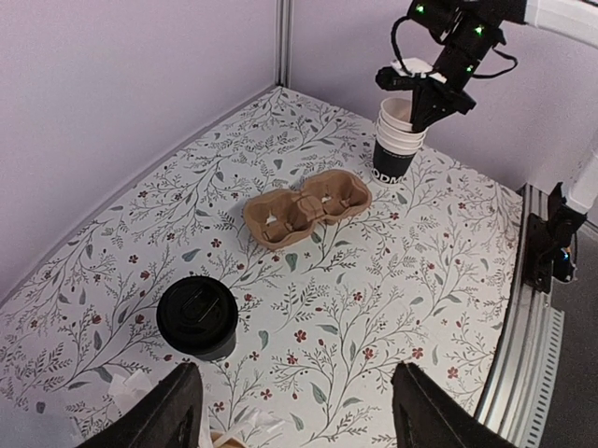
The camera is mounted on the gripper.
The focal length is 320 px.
> The counter at pixel column 374, row 309 is how far from the camera?
Roughly 0.444 m from the viewpoint.
> Find the distance between pixel column 73, row 403 and the camera.
Looks like 0.315 m.
> Range to pixel column 255, row 217?
Approximately 0.503 m.
> Depth of pixel column 353, row 213 from the viewer?
Roughly 0.499 m from the viewpoint.
